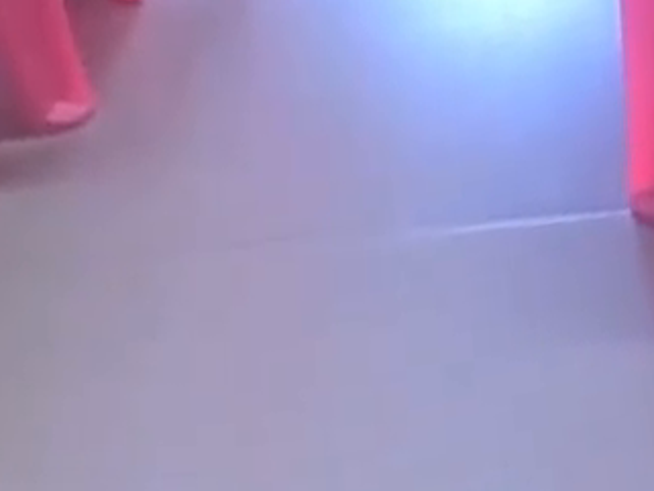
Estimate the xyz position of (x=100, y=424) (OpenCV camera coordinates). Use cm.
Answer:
(-24.6, 19.7, 166.5)

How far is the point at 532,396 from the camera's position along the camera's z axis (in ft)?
5.35

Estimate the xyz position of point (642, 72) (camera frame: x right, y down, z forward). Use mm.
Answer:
(293, -161, 1337)

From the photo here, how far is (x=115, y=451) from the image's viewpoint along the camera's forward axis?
1682 millimetres

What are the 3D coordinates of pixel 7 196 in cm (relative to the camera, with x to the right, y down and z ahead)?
(-33.1, -5.2, 158.8)

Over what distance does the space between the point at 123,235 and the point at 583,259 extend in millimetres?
498

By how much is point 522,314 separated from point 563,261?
10.3 cm

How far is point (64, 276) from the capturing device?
61.74 inches

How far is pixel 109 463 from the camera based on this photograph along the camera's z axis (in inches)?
66.22

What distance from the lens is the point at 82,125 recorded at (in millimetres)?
1769

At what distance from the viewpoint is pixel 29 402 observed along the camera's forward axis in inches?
63.31

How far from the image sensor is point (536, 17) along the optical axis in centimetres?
220.9

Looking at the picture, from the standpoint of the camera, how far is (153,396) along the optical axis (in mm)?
1678

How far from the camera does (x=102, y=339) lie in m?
1.61
